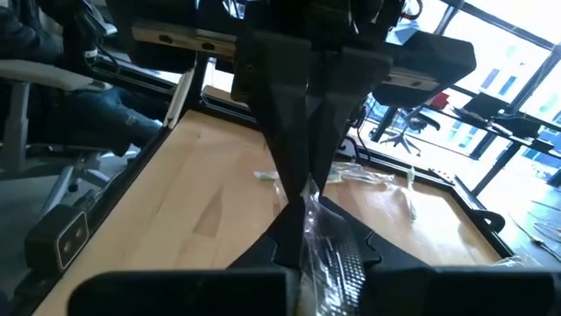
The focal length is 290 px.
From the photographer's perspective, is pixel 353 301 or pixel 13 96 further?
pixel 13 96

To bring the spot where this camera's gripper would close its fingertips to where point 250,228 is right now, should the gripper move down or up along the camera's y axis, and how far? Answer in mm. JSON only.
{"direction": "down", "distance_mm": 85}

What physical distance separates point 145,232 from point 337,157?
47.4cm

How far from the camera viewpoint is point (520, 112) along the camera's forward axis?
2.708 meters

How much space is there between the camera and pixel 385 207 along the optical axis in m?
0.598

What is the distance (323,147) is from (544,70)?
448.4 cm

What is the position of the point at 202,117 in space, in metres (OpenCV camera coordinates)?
(-0.189, -0.091, 0.638)

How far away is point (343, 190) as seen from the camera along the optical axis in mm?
594

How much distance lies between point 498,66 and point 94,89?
404.7 centimetres

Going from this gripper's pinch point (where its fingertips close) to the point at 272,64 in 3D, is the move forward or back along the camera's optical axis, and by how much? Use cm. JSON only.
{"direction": "forward", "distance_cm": 2.2}

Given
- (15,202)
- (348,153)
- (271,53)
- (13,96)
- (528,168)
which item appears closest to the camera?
(271,53)

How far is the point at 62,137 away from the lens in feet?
3.099

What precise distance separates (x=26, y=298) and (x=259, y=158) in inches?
15.71

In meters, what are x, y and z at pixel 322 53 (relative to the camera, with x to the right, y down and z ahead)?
(0.019, -0.055, 0.148)

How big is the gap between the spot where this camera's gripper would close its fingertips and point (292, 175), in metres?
0.028

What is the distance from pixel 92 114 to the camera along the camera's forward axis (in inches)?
37.50

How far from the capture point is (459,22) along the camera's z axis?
3124mm

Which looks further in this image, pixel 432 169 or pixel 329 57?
pixel 432 169

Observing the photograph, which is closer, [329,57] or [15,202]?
[329,57]

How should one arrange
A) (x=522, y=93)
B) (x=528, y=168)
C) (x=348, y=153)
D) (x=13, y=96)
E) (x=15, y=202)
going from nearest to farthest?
(x=348, y=153)
(x=13, y=96)
(x=15, y=202)
(x=522, y=93)
(x=528, y=168)

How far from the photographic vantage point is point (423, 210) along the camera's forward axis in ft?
2.127

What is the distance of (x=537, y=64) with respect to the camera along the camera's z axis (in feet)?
10.780

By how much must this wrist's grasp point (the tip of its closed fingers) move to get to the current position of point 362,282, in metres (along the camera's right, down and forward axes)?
(0.005, 0.007, -0.051)

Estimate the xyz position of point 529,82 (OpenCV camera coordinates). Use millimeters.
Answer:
(2967, -914, 3403)

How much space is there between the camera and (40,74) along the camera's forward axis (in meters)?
0.725

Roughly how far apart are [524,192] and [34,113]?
486.6 centimetres

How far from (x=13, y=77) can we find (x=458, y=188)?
4.031ft
